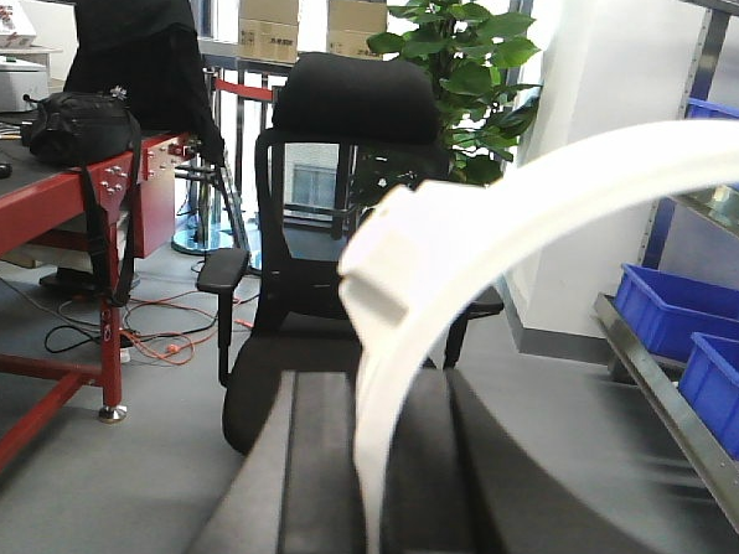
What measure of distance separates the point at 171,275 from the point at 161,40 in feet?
4.113

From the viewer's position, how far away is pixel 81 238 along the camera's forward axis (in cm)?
166.8

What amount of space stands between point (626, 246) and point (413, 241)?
2.291 metres

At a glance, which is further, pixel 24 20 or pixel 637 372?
pixel 24 20

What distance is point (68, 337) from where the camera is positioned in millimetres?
2194

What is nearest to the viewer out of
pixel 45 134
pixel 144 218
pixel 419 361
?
pixel 419 361

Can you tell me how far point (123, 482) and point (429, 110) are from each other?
1204 millimetres

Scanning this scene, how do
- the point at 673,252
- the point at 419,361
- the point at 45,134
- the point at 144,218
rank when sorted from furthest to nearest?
1. the point at 673,252
2. the point at 144,218
3. the point at 45,134
4. the point at 419,361

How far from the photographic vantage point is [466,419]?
0.304 ft

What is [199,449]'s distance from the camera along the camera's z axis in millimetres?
1752

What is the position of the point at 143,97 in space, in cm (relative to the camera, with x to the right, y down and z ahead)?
(-67.6, -53.8, 185.8)

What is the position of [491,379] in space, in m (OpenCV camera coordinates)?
(0.432, 0.365, 2.236)

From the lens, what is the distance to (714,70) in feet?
6.157

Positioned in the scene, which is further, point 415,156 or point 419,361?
point 415,156

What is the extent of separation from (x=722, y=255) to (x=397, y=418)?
2.454 m

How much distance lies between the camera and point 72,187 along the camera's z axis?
1.426 meters

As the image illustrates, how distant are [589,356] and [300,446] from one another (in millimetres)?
2465

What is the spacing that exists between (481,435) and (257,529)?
0.107 feet

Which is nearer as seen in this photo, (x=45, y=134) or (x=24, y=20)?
(x=45, y=134)

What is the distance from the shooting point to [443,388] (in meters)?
0.102

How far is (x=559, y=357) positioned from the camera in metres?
2.407

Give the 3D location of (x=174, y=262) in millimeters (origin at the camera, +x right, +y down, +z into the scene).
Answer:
(-901, -69, 2885)

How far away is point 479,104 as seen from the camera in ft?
8.090
